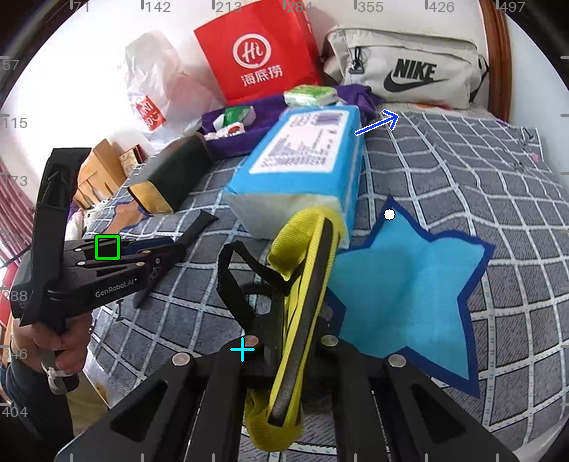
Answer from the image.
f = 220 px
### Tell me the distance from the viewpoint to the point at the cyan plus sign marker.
Roughly 7.5 cm.

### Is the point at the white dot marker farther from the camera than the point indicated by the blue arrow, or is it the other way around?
The point indicated by the blue arrow.

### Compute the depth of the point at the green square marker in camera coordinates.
Roughly 16.2 cm.

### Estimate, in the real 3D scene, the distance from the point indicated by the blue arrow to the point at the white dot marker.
Roughly 22.8 cm.

